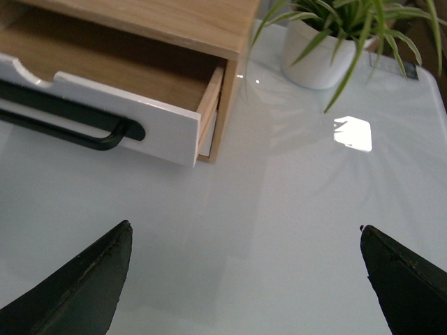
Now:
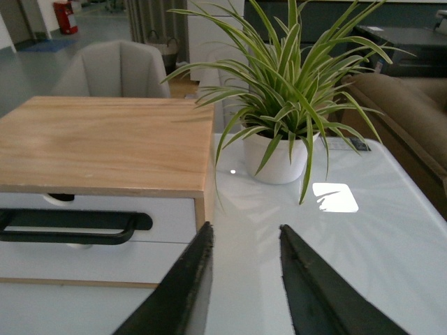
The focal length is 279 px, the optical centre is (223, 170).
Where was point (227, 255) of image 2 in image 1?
[240, 140]
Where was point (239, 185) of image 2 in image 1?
[269, 79]
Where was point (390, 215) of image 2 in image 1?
[411, 147]
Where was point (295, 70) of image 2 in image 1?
out of view
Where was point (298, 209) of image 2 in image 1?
[321, 116]
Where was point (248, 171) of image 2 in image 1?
[281, 66]
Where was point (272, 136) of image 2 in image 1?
[320, 28]
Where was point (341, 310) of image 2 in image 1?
on the gripper
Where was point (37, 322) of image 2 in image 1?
[58, 150]
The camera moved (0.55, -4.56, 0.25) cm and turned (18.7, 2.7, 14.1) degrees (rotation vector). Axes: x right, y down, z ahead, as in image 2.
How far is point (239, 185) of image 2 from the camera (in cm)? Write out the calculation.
Same point in image 1: (269, 79)
Lens distortion: small
With the camera's turn undone = (269, 79) rotated by (-18.7, -2.7, -14.1) degrees = (242, 166)
Parallax in y = 166 - 185 = -19 px
Pixels from centre = 166 - 170 = -4 px
Depth = (focal length × move down - pixels from centre × move ahead) / parallax = (279 × (-4.56) - (-4) × 0.25) / (-19) = (-1272.24 - (-1)) / (-19) = -1271.24 / (-19) = 66.9 cm
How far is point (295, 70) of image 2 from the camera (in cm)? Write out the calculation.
Same point in image 1: out of view, so can't triangulate
Depth by eye ≈ 52.6 cm
